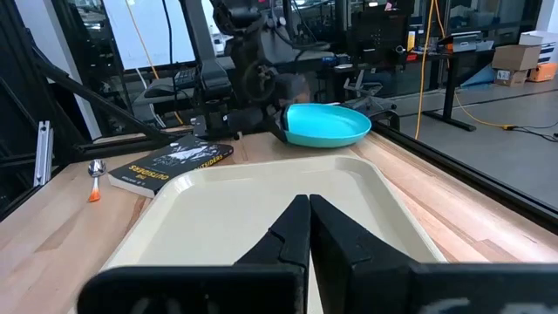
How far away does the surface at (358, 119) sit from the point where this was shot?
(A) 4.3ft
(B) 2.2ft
B

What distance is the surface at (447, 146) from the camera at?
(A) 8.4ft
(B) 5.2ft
A

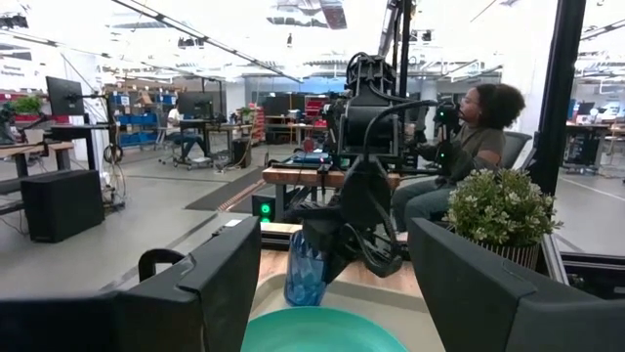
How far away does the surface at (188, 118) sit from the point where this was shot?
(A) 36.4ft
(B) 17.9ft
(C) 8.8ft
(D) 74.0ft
B

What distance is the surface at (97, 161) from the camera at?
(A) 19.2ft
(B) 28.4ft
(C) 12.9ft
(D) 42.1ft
C

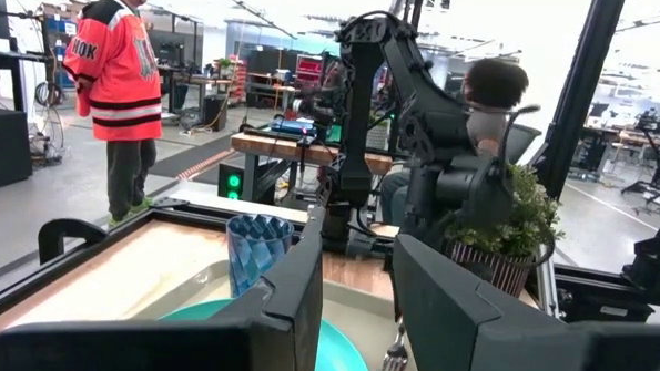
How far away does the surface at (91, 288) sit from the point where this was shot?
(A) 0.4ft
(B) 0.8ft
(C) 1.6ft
C

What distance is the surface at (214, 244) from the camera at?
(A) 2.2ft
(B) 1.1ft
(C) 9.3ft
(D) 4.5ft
A

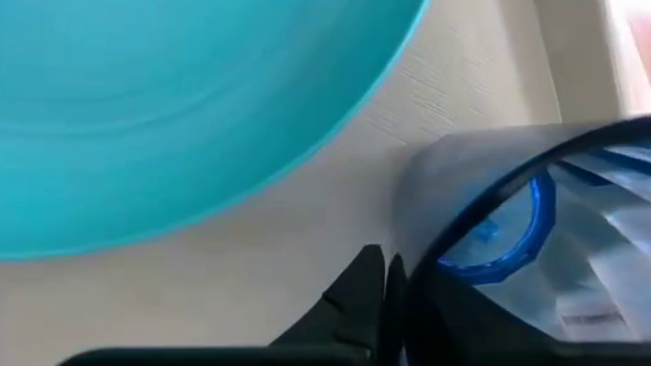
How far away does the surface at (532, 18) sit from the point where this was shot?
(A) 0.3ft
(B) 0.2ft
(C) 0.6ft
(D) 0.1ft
C

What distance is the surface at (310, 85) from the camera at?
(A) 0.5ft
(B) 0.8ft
A

